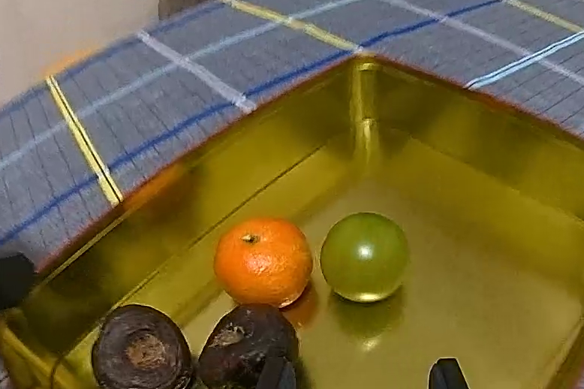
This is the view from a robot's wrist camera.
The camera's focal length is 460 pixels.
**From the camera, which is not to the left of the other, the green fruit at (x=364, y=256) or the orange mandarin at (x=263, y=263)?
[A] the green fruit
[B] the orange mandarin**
A

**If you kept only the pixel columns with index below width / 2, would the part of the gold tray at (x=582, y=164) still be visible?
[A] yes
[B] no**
B

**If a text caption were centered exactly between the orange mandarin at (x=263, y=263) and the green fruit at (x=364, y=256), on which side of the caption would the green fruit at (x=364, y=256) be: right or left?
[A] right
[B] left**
A

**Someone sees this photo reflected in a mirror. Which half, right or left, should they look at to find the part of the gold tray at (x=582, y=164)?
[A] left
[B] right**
A

